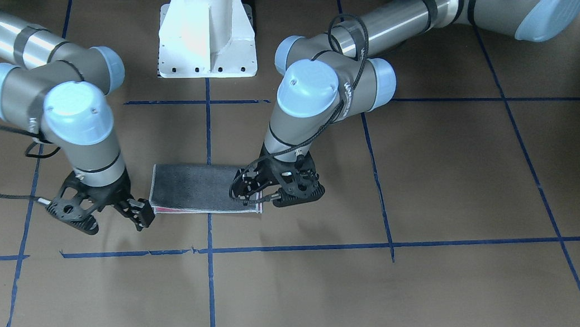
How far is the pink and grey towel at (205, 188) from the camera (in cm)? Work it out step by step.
True span ≈ 11.4 cm
Opposite edges: (205, 164), (205, 213)
Span in pixels = 213 - 164 = 49 px
Focal length ≈ 390 px
Depth = focal length * true span / span in pixels = 390 * 11.4 / 49 = 90.7 cm
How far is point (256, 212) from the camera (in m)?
0.869
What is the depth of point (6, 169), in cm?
89.3
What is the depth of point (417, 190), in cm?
91.7
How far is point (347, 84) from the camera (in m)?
0.549
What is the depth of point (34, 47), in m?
0.621
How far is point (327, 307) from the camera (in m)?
0.794
